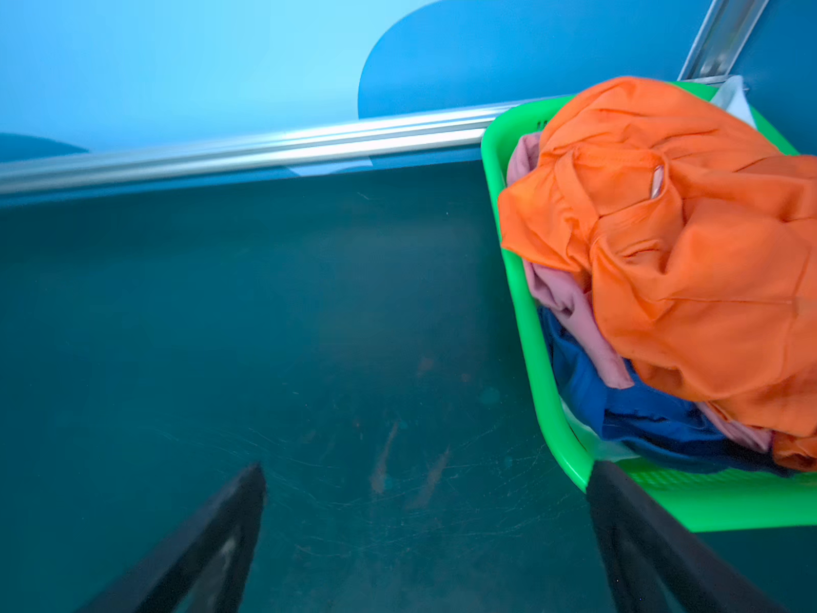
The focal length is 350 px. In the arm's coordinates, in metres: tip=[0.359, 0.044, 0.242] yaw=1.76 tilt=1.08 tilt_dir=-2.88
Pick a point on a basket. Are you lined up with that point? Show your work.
Basket: at (731, 499)
Spot straight below the gripper: (452, 525)
Error right in the picture ≈ 0.160 m
Error up in the picture ≈ 0.007 m
Picture right, in the arm's axes = (cos(yaw), sin(yaw)) = (cos(1.76), sin(1.76)) = (-0.188, 0.982)
Picture up, in the arm's axes = (-sin(yaw), cos(yaw)) = (-0.982, -0.188)
Move = error right × picture right + error up × picture up = 0.160 × (-0.188, 0.982) + 0.007 × (-0.982, -0.188) = (-0.037, 0.156) m
Goal = tip + move = (0.359, 0.044) + (-0.037, 0.156) = (0.322, 0.200) m
Distance to move = √((-0.037)² + 0.156²) = 0.160 m
Lined up (within 0.02 m)? 0.160 ≥ 0.02, so no
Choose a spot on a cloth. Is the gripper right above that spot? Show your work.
Cloth: at (747, 274)
Spot straight below the gripper: (452, 525)
Error right in the picture ≈ 0.191 m
Error up in the picture ≈ 0.112 m
Picture right, in the arm's axes = (cos(yaw), sin(yaw)) = (cos(1.76), sin(1.76)) = (-0.188, 0.982)
Picture up, in the arm's axes = (-sin(yaw), cos(yaw)) = (-0.982, -0.188)
Move = error right × picture right + error up × picture up = 0.191 × (-0.188, 0.982) + 0.112 × (-0.982, -0.188) = (-0.146, 0.167) m
Goal = tip + move = (0.359, 0.044) + (-0.146, 0.167) = (0.213, 0.211) m
Distance to move = √((-0.146)² + 0.167²) = 0.222 m
Lined up (within 0.02 m)? 0.222 ≥ 0.02, so no
